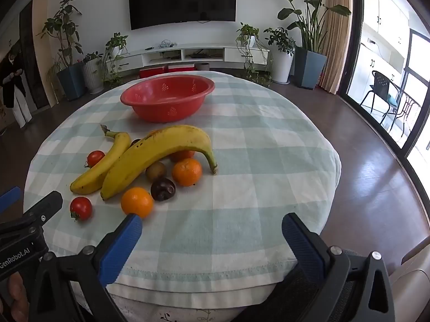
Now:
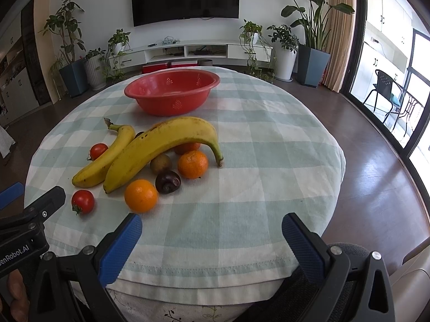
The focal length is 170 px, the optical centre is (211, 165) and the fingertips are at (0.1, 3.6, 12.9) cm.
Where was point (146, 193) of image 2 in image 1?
[141, 201]
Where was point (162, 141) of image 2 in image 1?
[157, 150]
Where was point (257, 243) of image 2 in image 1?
[250, 248]
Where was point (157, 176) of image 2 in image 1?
[152, 184]
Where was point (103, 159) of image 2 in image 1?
[100, 167]
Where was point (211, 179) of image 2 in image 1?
[205, 186]
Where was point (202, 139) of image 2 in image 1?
[196, 147]
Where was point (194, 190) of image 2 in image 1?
[189, 197]
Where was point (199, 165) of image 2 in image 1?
[193, 172]
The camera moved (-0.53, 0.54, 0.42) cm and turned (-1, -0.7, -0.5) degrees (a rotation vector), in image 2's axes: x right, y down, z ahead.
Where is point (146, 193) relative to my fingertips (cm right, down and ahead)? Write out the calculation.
Same point in image 1: (141, 201)
Lens distortion: small
Without the rotation = (141, 201) rotated by (1, 0.7, 0.5) degrees = (143, 197)
Disparity in y = 197 - 193 = 4 px, too small to triangulate
Depth by eye ~ 16.6 cm
Right of the camera ~ -6.8 cm
Down from the camera ~ 2.9 cm
From the fingertips = (right, down, depth) - fingertips = (-6.8, 2.9, 16.6) - (0.1, 3.6, 12.9) = (-6.9, -0.7, 3.7) cm
Would closing now pinch that exact spot? no
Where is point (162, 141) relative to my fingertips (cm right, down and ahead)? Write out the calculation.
Same point in image 1: (157, 150)
Lens distortion: small
Without the rotation = (157, 150) rotated by (1, 0.7, 0.5) degrees = (159, 147)
Disparity in y = 147 - 141 = 6 px, too small to triangulate
Depth by eye ~ 18.7 cm
Right of the camera = (x - centre x) * depth / focal length = (162 - 211) * 18.7 / 170 = -5.4 cm
Down from the camera = (y - centre y) * depth / focal length = (141 - 165) * 18.7 / 170 = -2.6 cm
From the fingertips = (right, down, depth) - fingertips = (-5.4, -2.6, 18.7) - (0.1, 3.6, 12.9) = (-5.5, -6.2, 5.8) cm
Would closing now pinch that exact spot? no
